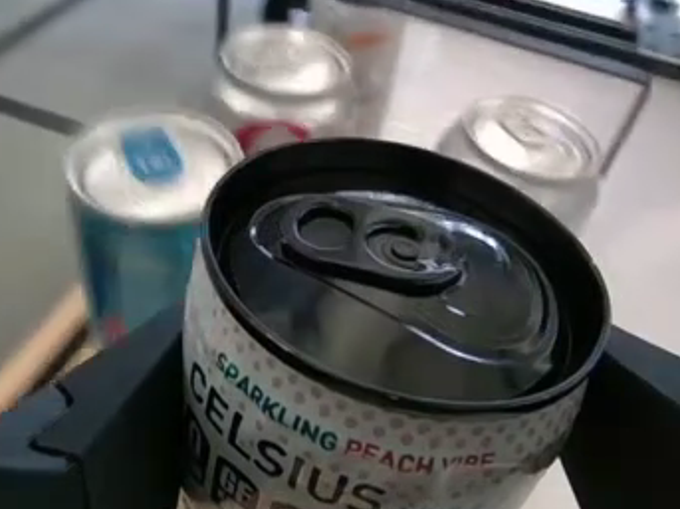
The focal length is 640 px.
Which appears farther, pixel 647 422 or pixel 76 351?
pixel 76 351

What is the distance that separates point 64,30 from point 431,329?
2.299m

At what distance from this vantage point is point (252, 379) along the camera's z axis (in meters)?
0.072

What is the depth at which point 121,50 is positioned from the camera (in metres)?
2.031

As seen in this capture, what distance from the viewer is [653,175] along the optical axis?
605mm

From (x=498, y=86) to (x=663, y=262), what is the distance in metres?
0.267

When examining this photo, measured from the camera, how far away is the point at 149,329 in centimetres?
9.3

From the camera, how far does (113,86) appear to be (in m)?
1.875

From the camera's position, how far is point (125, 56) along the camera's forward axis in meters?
2.006

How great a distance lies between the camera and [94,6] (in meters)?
2.207

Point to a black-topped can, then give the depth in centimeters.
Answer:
[393,343], 7.8 centimeters

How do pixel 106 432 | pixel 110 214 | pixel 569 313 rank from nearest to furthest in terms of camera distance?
1. pixel 106 432
2. pixel 569 313
3. pixel 110 214

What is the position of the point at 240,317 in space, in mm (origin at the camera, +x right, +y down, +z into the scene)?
(-11, 7, 72)

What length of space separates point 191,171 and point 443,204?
0.387ft

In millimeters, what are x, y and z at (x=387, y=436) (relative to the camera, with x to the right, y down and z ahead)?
(5, 19, 69)

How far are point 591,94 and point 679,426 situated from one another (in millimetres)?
710

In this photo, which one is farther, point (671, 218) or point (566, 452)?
point (671, 218)

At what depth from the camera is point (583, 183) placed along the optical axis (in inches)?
10.27
